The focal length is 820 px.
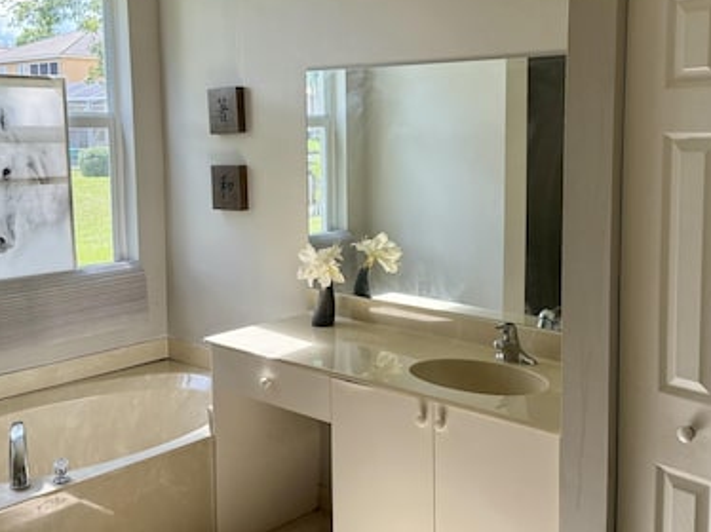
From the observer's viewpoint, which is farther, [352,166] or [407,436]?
[352,166]

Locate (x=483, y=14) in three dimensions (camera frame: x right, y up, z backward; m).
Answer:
(0.41, 0.81, -2.59)

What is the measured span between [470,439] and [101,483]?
4.15 feet

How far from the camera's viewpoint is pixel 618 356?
1830 millimetres

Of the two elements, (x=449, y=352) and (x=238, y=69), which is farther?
(x=238, y=69)

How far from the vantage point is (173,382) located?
143 inches

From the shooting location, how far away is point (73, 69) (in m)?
3.50

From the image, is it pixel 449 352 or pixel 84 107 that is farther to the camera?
pixel 84 107

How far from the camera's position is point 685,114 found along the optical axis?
166cm

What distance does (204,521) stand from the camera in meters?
3.06

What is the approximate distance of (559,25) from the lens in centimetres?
242

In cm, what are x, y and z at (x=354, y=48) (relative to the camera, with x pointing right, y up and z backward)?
(0, 80, -298)

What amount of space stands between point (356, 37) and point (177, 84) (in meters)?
1.04

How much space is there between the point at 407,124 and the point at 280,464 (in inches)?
55.0

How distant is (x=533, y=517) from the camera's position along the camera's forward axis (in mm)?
2136

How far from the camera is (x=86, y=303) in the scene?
3.57 metres

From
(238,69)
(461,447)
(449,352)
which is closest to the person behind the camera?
(461,447)

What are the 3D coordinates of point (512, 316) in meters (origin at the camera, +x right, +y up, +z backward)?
(0.52, -0.16, -2.71)

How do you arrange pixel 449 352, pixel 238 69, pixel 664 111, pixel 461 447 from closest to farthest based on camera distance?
pixel 664 111 < pixel 461 447 < pixel 449 352 < pixel 238 69

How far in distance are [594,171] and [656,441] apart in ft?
1.98

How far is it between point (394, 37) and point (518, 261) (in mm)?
905

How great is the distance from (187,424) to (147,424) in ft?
0.61

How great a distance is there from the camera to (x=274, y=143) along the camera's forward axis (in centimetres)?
330
